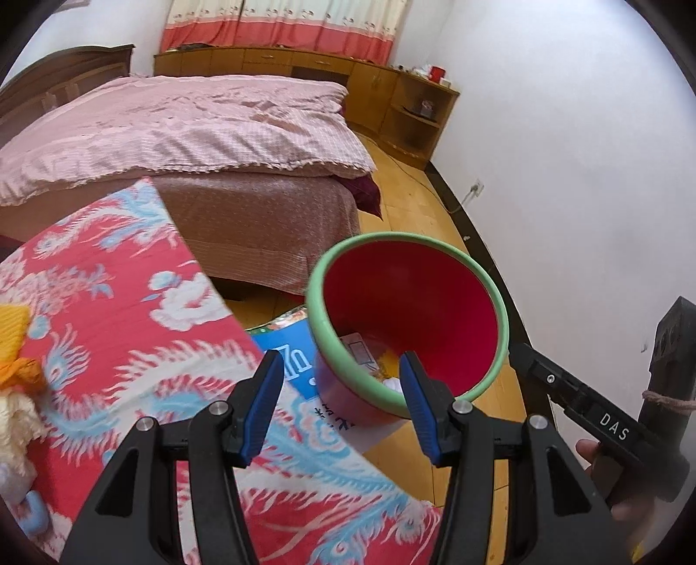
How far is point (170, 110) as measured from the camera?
0.721 meters

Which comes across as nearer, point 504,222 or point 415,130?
point 504,222

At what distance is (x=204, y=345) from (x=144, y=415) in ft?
0.239

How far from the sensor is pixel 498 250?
1195 mm

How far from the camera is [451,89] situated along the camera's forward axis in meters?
1.563

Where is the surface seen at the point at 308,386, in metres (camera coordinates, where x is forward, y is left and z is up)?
(0.445, 0.063, -0.174)

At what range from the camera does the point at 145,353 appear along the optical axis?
157mm

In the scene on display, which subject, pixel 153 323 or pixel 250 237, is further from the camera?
pixel 250 237

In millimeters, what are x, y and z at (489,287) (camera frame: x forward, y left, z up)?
(319, -193, 1)

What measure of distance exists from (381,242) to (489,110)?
163.1cm

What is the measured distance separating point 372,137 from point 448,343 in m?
2.536

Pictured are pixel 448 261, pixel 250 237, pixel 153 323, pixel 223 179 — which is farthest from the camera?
pixel 250 237

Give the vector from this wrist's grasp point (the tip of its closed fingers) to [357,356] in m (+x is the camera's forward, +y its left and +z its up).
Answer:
(0.335, -0.024, -0.087)

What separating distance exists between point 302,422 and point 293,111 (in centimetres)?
78.9

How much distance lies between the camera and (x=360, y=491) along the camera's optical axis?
135mm

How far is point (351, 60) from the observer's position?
1.936 meters

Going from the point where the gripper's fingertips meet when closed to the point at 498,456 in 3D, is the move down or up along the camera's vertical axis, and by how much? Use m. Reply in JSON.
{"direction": "down", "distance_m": 0.020}

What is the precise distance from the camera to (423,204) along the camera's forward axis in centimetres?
167.8

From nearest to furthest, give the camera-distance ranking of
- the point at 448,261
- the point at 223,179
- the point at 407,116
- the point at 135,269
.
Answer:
the point at 135,269, the point at 448,261, the point at 223,179, the point at 407,116

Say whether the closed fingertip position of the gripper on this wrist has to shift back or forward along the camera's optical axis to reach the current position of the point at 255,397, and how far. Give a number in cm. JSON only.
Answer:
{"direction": "back", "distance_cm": 4.8}

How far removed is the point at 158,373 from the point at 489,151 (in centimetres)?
173.8

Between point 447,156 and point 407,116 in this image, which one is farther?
point 407,116

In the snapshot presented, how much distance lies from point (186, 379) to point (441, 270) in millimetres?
344

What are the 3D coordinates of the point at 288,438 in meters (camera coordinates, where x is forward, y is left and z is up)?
(0.151, 0.036, -0.098)

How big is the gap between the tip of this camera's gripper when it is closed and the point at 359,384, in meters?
0.096

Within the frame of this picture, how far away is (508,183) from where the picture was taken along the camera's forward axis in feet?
3.682

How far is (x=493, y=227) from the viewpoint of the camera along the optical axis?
123.6 centimetres
